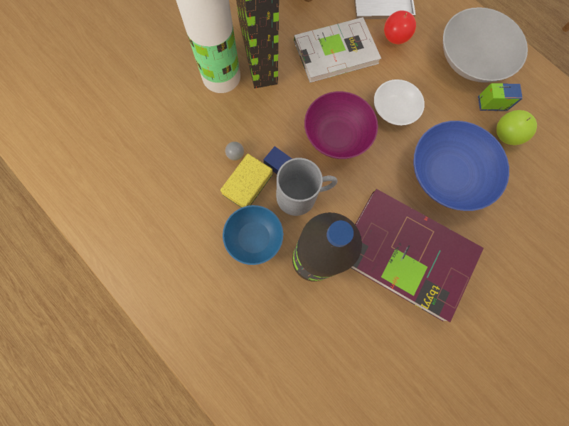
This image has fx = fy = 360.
Q1. Find the distance between the ball near [234, 150] and the camera. No need to be exact.
A1. Somewhere near 74 centimeters.

Q2. Find the distance between the bowl near [341, 125] and the camera. No need to be exact.
A2. I'd say 80 centimeters.

Q3. Say how far the ball near [234, 150] is from the point at [217, 263]. No need to be exact.
A3. Estimated: 23 centimeters.

Q4. Give the 3D distance separating the point at [483, 65] and the bowl near [341, 125]. No need to be exact.
A4. Roughly 38 centimeters.

Q5. What's the range from the camera to the box near [500, 96]? No need to be exact.
A5. The camera is 77 centimeters from the box near [500, 96].

Q6. Distance of the point at [447, 308] from the lens? No need to be exact.
A6. Looks like 68 centimeters.

Q7. Depth comparison between the point at [483, 65] and the point at [217, 263]: which is farther?
A7. My answer is the point at [483, 65].

Q8. From this vantage point, how far off is the point at [368, 33]? No need to be exact.
A8. The camera is 84 centimeters from the point at [368, 33].

